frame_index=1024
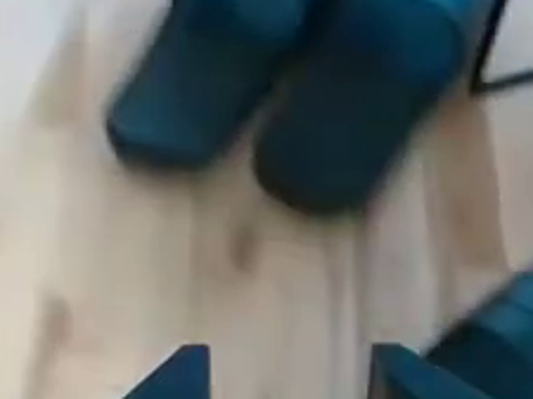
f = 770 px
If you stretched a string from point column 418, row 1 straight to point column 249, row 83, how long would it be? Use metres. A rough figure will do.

0.11 m

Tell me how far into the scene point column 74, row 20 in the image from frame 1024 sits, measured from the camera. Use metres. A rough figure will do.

0.55 m

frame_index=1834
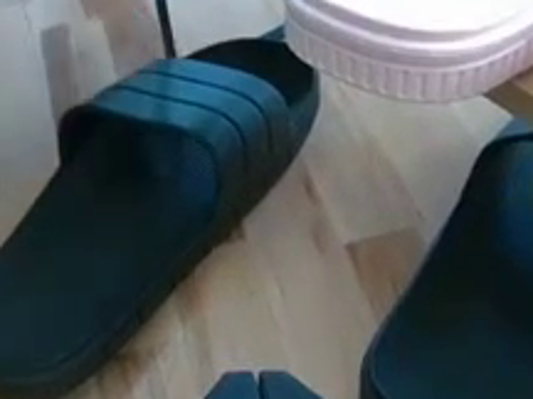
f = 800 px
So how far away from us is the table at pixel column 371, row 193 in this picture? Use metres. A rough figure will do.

0.42 m

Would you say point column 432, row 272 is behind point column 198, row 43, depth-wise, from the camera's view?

no

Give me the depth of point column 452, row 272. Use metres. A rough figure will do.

0.35 m

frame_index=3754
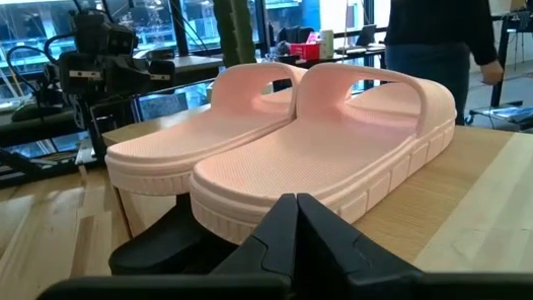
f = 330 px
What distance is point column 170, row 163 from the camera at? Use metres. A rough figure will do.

0.21 m

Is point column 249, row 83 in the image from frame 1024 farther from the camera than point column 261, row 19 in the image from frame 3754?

no

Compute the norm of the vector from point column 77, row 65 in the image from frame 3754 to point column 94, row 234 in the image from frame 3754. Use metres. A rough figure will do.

0.26 m

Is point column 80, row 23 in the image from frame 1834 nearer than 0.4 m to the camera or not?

no

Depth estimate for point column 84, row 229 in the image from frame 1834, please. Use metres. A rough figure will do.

0.38 m

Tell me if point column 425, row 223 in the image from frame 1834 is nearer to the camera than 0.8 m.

yes

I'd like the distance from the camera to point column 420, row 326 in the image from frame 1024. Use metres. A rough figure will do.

0.42 m

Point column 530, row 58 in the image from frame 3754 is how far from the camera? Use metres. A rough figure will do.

3.84 m

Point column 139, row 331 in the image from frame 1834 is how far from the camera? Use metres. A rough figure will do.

0.37 m

